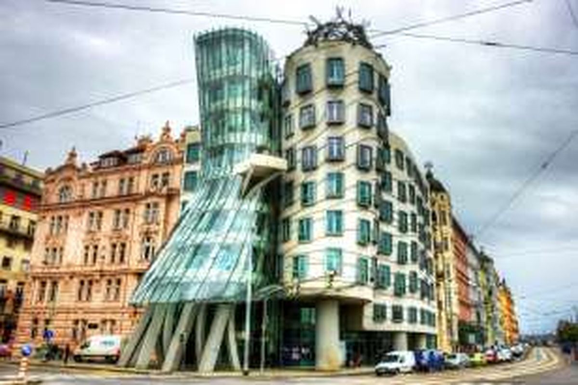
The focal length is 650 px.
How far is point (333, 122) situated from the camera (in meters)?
55.2

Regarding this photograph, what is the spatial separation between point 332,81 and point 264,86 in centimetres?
766

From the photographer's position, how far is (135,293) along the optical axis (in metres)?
50.0

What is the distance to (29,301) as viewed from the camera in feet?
237

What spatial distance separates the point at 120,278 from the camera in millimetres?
66750

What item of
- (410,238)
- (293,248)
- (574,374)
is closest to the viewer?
(574,374)

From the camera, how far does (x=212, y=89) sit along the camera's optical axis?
198 feet

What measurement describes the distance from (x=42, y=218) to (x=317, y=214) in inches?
1495

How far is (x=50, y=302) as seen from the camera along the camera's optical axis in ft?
232

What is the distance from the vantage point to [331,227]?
53.1m

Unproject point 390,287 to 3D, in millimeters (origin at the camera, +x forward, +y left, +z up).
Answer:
(61312, -9669, -9029)

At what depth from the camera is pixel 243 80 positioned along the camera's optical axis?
194 feet

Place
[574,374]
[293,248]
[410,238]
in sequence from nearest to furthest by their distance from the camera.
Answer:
[574,374] → [293,248] → [410,238]

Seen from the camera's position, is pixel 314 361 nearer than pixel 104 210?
Yes

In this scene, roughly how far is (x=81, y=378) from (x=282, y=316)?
28.2 metres

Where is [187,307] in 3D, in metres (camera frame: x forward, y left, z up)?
(49.62, 7.83, -8.86)

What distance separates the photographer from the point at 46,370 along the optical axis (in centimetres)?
4019

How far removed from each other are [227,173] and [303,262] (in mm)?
10519

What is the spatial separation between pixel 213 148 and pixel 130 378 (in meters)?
28.4

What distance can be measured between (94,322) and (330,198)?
29816mm

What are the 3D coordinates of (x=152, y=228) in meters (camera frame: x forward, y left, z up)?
(66.75, 14.06, -3.76)

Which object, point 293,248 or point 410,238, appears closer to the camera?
point 293,248

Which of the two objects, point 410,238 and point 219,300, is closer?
point 219,300
